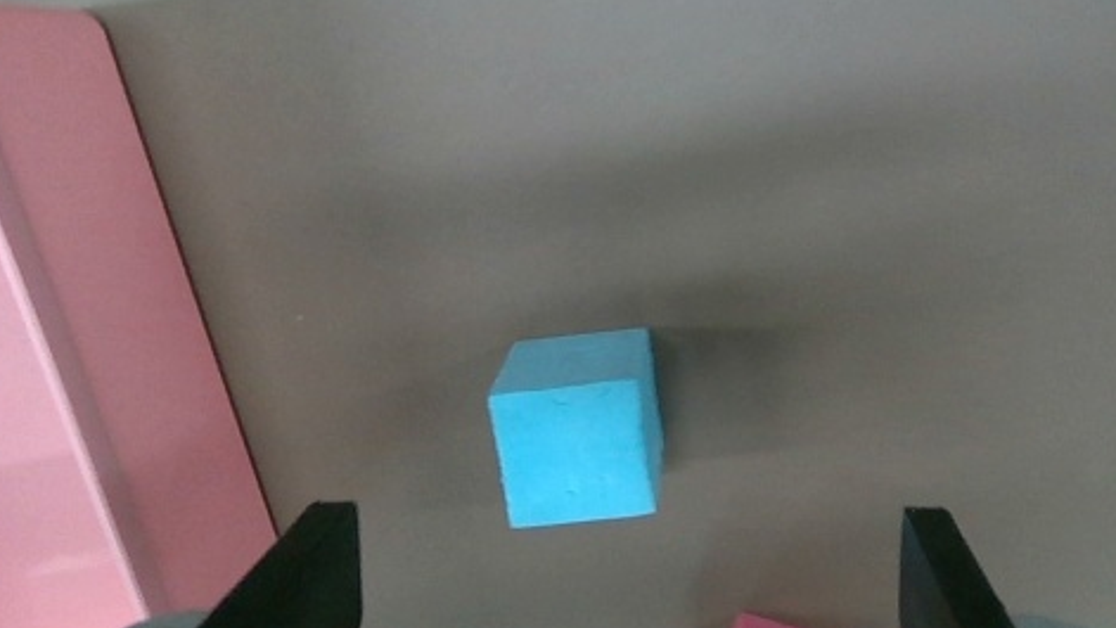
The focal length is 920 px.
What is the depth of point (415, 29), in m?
0.391
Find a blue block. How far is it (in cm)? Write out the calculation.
Location: (572, 396)
Endpoints: (567, 338), (586, 520)
Apparent size = sqrt((586 - 567)**2 + (520 - 338)**2) = 183 px
Actual size ~ 7.7 cm
Depth = focal length * actual size / apparent size = 920 * 7.7 / 183 = 38.7 cm
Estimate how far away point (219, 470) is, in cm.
40.0
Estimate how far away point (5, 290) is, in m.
0.410
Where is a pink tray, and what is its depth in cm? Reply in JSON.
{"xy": [93, 484], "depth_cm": 32.2}
